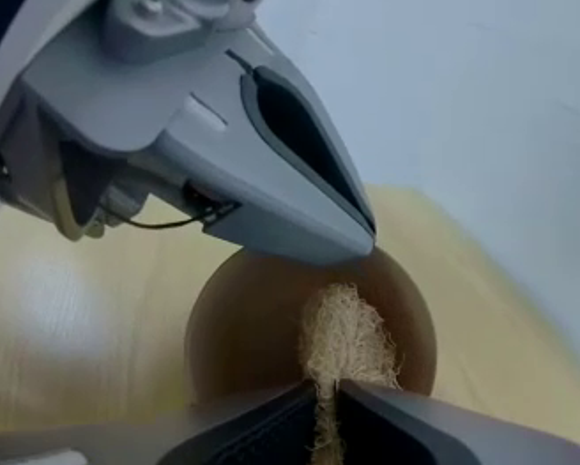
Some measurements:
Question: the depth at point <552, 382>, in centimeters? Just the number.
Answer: 15.9

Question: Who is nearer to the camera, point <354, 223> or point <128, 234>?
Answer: point <354, 223>

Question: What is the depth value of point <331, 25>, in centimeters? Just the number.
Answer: 73.7

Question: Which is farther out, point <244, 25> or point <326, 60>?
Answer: point <326, 60>

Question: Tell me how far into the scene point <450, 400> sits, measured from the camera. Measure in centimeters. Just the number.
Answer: 15.1

